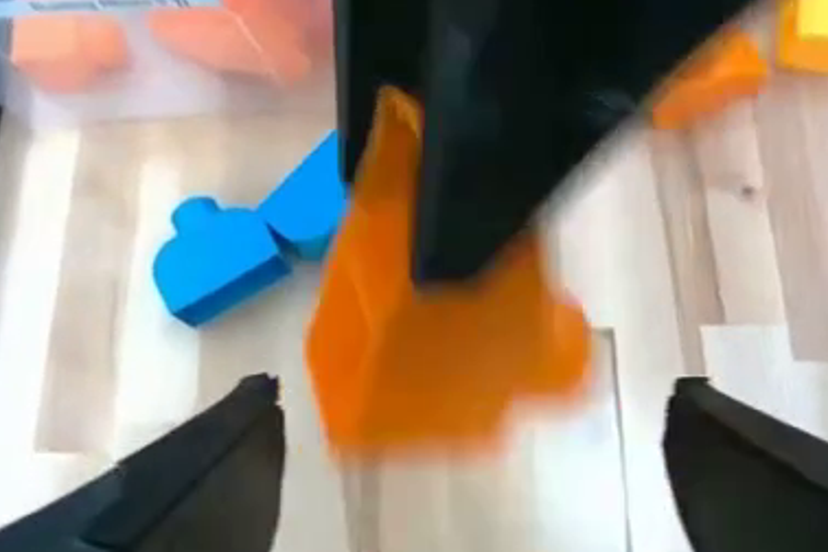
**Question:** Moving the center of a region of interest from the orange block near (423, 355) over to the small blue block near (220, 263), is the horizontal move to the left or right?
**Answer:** Left.

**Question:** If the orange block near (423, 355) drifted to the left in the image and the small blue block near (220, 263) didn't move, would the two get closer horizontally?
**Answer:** Yes.

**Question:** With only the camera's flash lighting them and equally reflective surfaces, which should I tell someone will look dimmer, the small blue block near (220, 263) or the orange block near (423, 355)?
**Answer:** The small blue block.

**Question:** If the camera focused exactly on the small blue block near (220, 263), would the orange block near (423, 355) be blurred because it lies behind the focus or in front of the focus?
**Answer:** In front of the focus.

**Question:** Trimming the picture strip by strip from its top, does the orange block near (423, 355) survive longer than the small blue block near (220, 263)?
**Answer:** Yes.

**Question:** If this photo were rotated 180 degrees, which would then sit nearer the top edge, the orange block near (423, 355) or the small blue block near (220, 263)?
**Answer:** The orange block.

